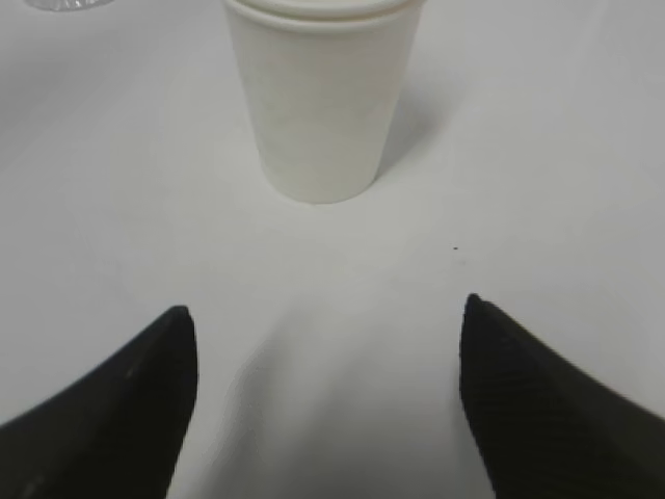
The nearer to the camera, of point <249, 408> and point <563, 461>, is point <563, 461>.
The scene depth at the cup at <324, 109> is 16.8 cm.
From the lens, point <276, 300> is about 17.8 cm away.
The distance between the lens and point <513, 405> is 9.2 cm.
The distance between the lens and point <350, 357> is 16.5 cm.
Point <118, 253> lies at roughly 18.9 cm from the camera.
